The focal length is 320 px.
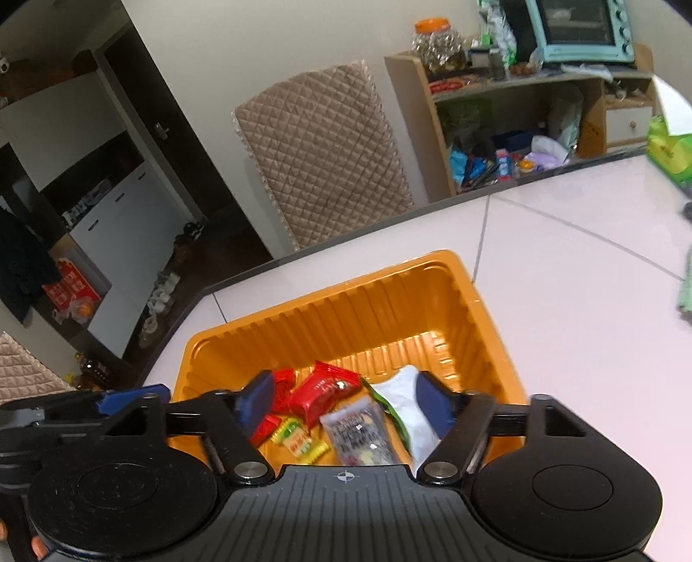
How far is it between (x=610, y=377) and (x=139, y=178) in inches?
119.35

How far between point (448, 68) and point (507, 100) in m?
0.366

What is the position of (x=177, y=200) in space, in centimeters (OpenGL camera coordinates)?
(-159.4, 94.0, -267.0)

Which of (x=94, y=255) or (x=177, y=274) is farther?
(x=177, y=274)

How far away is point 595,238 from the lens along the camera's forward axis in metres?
0.284

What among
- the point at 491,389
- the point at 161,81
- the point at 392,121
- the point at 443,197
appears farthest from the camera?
the point at 161,81

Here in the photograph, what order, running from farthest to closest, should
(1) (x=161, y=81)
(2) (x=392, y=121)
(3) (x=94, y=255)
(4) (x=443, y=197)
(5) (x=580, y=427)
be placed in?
(1) (x=161, y=81) > (3) (x=94, y=255) > (2) (x=392, y=121) > (4) (x=443, y=197) > (5) (x=580, y=427)

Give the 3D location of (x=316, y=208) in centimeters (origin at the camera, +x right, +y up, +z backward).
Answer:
(-9.6, 29.8, -102.9)

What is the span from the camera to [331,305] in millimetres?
281

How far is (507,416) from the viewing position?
80 millimetres

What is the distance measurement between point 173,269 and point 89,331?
940 mm

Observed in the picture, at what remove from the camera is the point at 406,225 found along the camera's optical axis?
422 mm

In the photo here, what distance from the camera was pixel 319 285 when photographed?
15.75 inches

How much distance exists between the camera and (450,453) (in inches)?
2.49

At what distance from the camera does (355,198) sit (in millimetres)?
1008

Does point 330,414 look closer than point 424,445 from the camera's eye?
No

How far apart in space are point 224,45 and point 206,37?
0.277ft

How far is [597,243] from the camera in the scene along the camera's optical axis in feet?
0.913

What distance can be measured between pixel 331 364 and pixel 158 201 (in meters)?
2.834

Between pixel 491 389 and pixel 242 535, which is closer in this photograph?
pixel 242 535

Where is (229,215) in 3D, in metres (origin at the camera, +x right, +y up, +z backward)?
(-1.057, 0.760, -2.744)

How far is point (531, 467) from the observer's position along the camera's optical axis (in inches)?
2.06

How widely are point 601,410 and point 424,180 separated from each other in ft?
3.783
